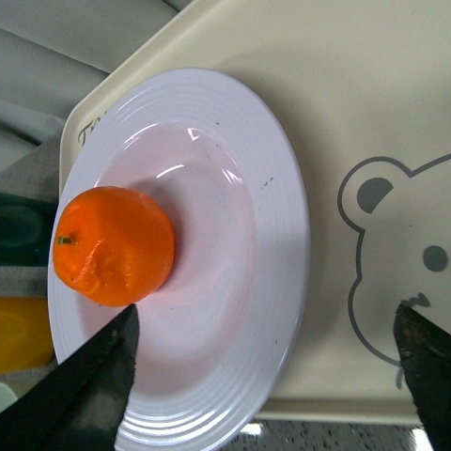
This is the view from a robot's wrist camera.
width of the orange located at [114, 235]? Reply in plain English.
Side to side, the width of the orange located at [114, 235] is about 70 mm.
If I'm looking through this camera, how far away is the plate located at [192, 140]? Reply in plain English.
Measured from the camera, the plate located at [192, 140] is 234 mm away.
